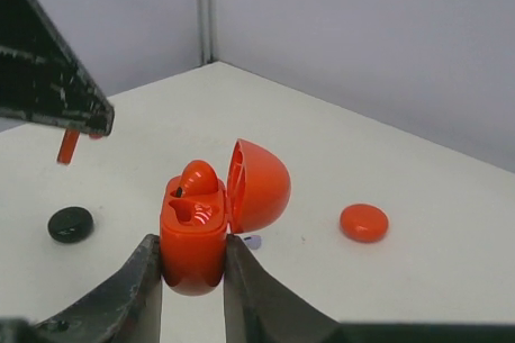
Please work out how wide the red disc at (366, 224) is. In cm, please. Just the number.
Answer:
4.8
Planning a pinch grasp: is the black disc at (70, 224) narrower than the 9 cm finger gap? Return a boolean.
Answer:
True
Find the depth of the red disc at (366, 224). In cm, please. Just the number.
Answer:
44.9
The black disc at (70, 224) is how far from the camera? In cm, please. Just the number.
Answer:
47.2
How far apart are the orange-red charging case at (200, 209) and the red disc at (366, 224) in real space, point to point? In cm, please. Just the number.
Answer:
35.9
